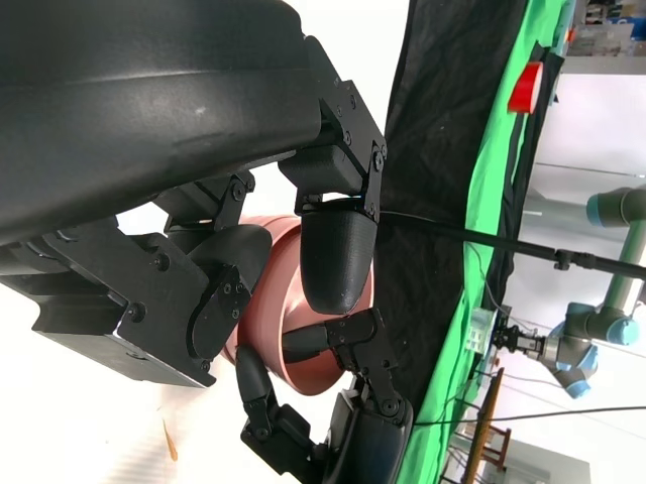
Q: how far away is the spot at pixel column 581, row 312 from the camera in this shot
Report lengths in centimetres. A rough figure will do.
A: 142 centimetres
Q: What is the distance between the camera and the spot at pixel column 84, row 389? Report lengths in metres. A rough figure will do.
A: 0.24 metres
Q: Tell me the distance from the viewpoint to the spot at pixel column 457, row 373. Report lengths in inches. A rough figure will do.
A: 41 inches
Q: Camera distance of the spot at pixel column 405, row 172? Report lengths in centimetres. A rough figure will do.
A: 90 centimetres
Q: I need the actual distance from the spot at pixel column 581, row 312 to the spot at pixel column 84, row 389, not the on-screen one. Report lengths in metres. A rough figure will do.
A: 1.59 metres
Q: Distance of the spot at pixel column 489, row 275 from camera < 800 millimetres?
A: no
